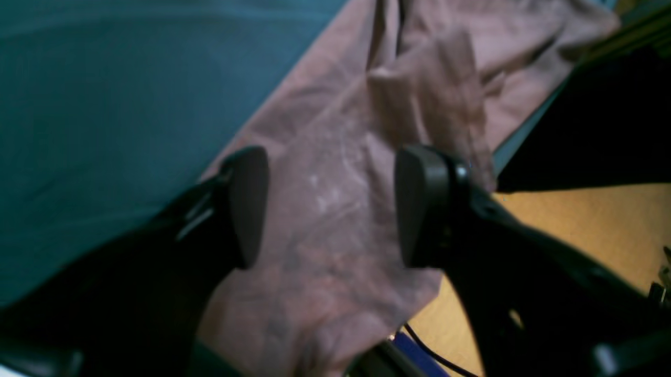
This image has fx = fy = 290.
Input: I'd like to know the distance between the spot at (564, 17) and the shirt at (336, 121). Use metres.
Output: 0.266 m.
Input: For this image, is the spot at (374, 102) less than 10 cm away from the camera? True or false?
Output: False.
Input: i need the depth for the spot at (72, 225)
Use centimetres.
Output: 16.3 cm.
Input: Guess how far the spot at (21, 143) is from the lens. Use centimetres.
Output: 16.0 cm.
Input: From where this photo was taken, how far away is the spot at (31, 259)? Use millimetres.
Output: 157 mm.
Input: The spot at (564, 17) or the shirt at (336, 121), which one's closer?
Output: The shirt at (336, 121).
